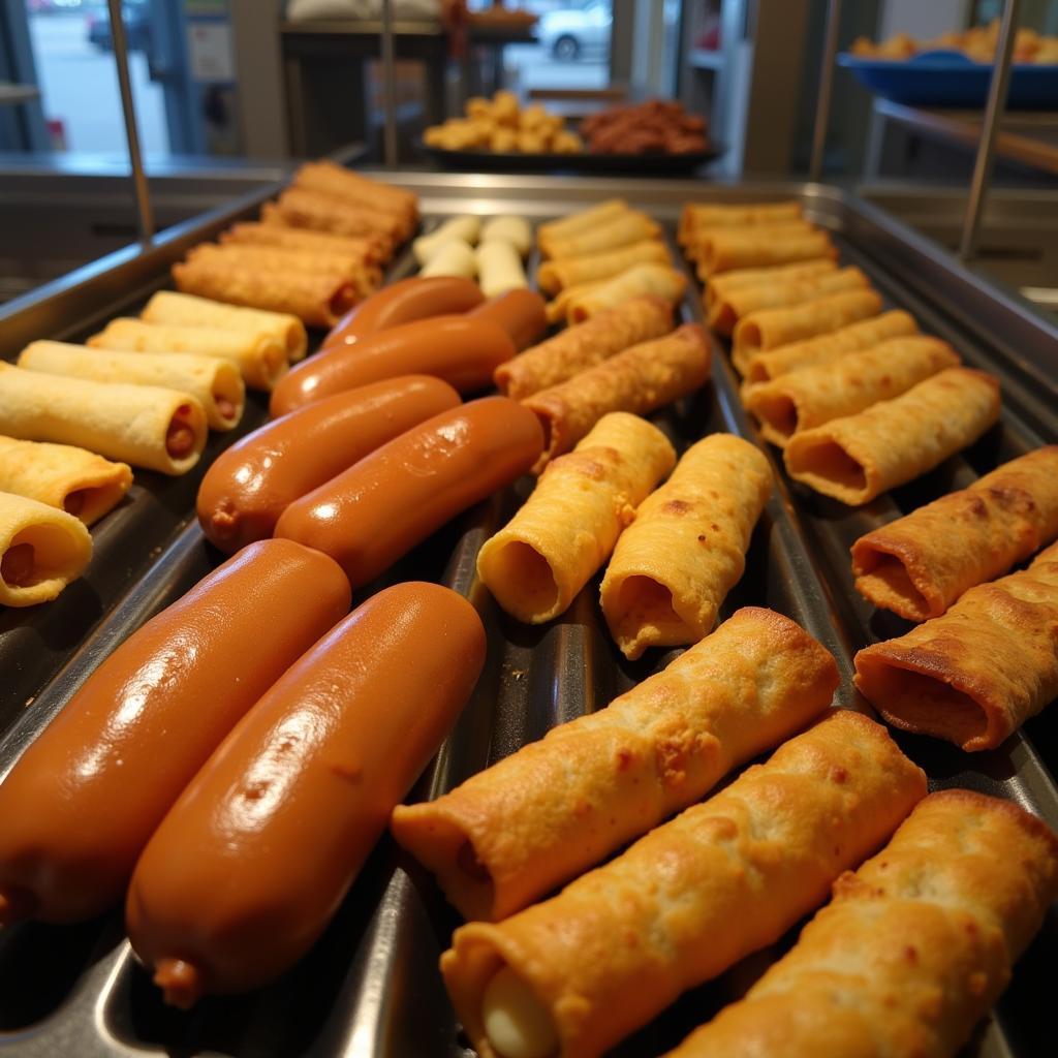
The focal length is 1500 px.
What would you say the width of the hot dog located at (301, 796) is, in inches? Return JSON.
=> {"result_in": 1.7}
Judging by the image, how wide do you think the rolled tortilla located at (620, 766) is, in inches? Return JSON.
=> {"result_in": 1.3}
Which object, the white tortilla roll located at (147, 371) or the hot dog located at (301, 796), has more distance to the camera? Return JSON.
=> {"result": "white tortilla roll"}
